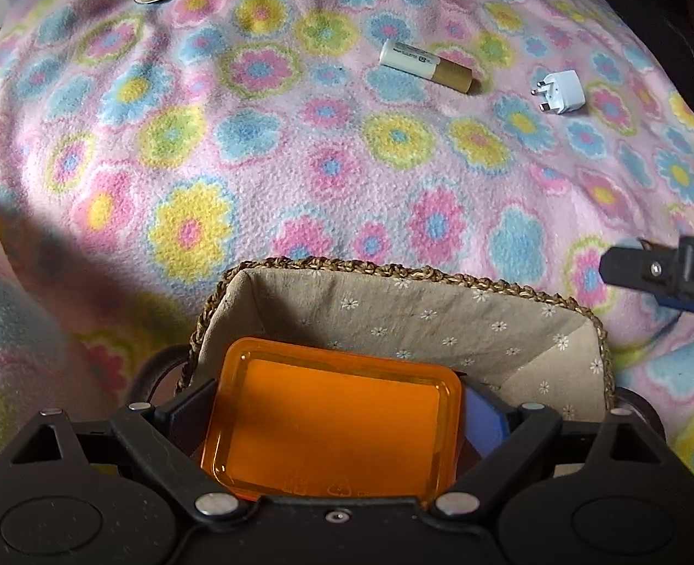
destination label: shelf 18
1. The surface at [611, 129] is it farther from camera than the surface at [335, 489]?
yep
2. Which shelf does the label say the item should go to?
The label says it should go to shelf 18.
3. closer one? the surface at [664, 201] / the surface at [284, 240]
The nearer one is the surface at [284, 240].
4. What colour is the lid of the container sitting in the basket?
Bright orange
5. Quick one: depth of the surface at [426, 401]? Use millimetres.
It's roughly 125 mm from the lens.
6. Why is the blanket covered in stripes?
It isn't striped; it has flowers.
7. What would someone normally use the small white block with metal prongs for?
Plugging into a wall socket to charge devices
